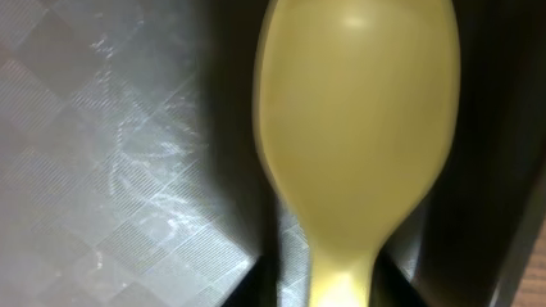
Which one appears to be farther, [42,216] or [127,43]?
[42,216]

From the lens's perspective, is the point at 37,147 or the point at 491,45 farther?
the point at 37,147

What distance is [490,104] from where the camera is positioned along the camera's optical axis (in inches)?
3.03

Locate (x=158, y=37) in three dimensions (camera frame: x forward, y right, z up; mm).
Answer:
(79, -21, 22)

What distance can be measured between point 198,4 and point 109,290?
76 millimetres

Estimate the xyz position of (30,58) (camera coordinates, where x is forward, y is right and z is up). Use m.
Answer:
(0.083, -0.046, 0.018)

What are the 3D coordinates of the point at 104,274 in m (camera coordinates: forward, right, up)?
(0.108, -0.041, -0.030)

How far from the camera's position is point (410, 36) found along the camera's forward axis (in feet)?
0.217

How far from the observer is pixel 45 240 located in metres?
0.105

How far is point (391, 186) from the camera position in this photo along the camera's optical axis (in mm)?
76

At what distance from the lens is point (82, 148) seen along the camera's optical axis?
0.301 ft

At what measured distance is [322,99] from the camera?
7.1 cm

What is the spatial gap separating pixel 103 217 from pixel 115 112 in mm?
27

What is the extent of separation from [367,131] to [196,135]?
0.116 ft

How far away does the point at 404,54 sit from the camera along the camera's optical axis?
67 mm

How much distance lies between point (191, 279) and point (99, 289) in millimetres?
24

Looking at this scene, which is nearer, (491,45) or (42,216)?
(491,45)

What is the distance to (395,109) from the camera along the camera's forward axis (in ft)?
0.232

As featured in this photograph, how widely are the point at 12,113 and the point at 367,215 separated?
7.5 cm

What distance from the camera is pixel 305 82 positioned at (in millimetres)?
71

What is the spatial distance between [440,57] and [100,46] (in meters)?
0.062
